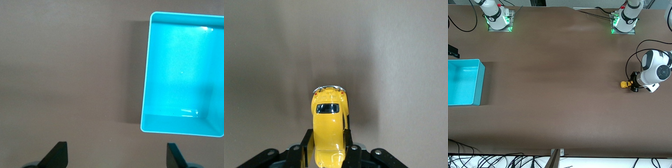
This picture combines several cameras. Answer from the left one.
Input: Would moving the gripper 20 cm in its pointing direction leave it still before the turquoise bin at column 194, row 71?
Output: Yes
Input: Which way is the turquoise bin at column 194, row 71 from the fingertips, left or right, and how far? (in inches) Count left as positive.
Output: -8.6
